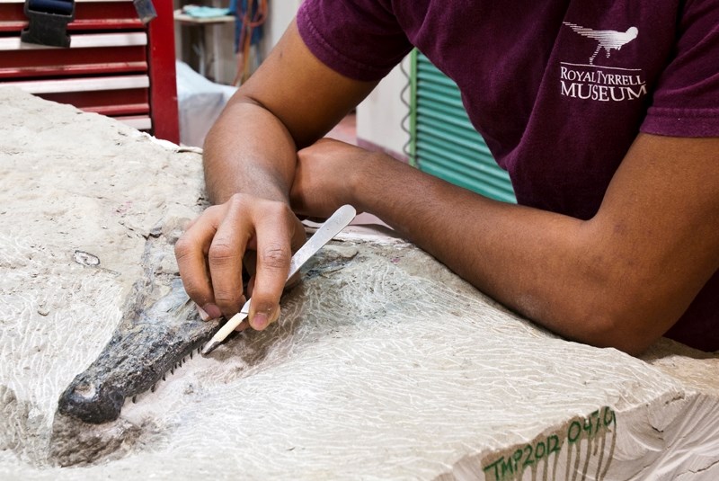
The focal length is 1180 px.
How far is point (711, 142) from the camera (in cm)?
77.6
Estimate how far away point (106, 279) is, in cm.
90.6
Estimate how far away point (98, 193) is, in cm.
101.8
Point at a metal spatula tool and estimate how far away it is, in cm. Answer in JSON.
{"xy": [294, 266], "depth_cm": 86.0}
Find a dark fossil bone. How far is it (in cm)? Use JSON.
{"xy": [140, 339], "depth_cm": 82.0}
